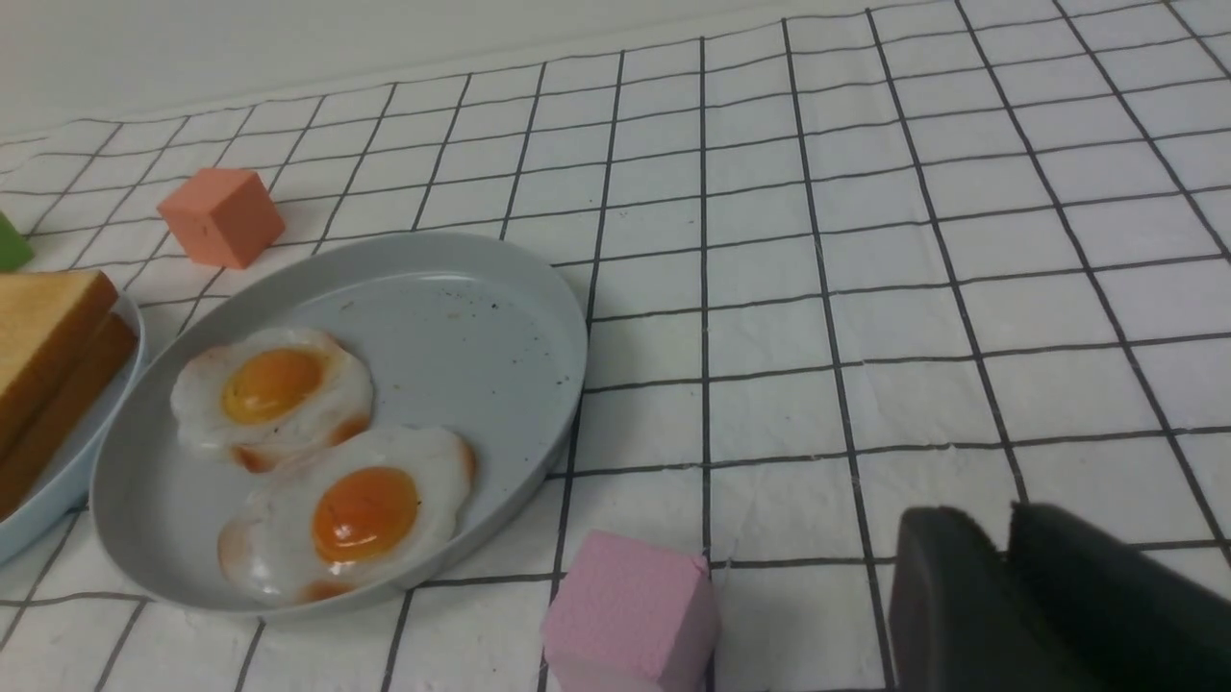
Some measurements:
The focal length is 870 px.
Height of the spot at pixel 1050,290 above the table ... 0 mm
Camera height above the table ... 232 mm
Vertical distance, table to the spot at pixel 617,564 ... 36 mm
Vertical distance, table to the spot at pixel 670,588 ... 37 mm
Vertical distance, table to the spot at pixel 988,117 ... 0 mm
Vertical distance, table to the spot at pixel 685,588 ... 37 mm
